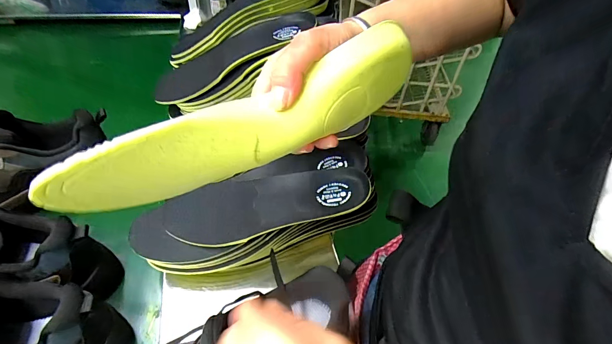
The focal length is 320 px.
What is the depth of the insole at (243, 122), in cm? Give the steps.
Edge pixels: (42, 209), (412, 50)
Physical size ≈ 26.3 cm
Apparent size = √((412 - 42)² + (209 - 50)²) = 403 px
Distance = focal length · physical size / apparent size = 320 · 26.3 / 403 = 20.9 cm
